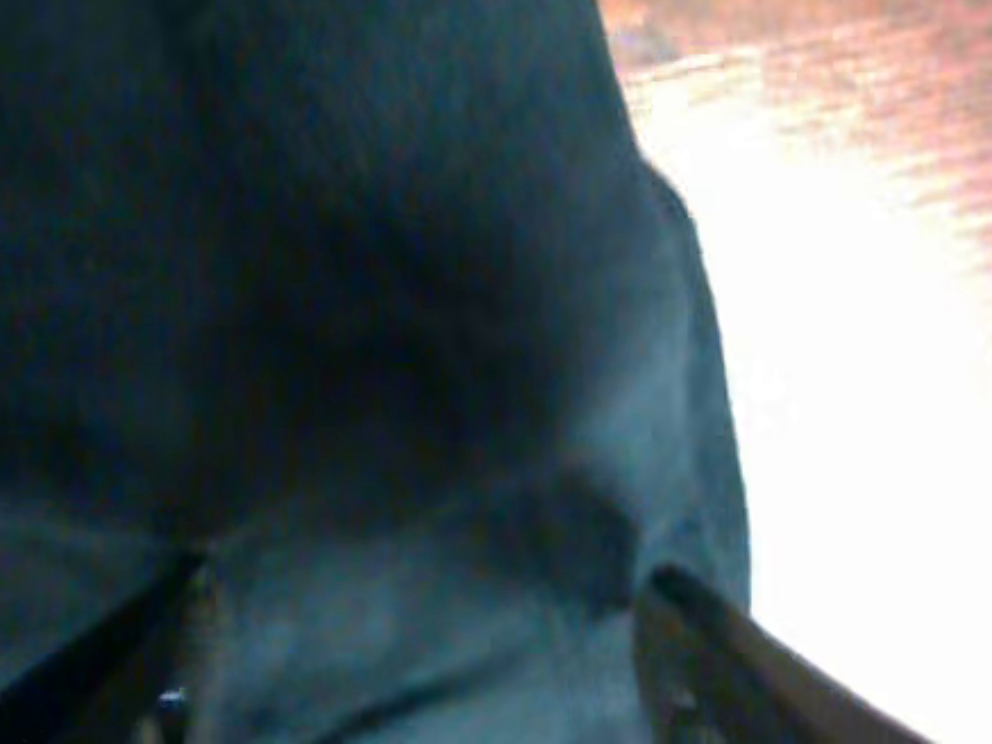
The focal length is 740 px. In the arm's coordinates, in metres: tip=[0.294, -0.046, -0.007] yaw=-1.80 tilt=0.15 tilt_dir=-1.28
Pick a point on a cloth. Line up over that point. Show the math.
Cloth: at (387, 382)
Where the gripper would land: (421, 579)
Offset right in the picture ≈ -0.005 m
Offset up in the picture ≈ 0.029 m
Picture right, in the arm's axes = (cos(yaw), sin(yaw)) = (cos(-1.80), sin(-1.80)) = (-0.227, -0.974)
Picture up, in the arm's axes = (-sin(yaw), cos(yaw)) = (0.974, -0.227)
Move = offset right × picture right + offset up × picture up = -0.005 × (-0.227, -0.974) + 0.029 × (0.974, -0.227) = (0.029, -0.002) m
Goal = tip + move = (0.294, -0.046) + (0.029, -0.002) = (0.323, -0.048) m
Distance to move = √(0.029² + (-0.002)²) = 0.029 m
Already lined up (within 0.02 m)? 0.029 ≥ 0.02, so no
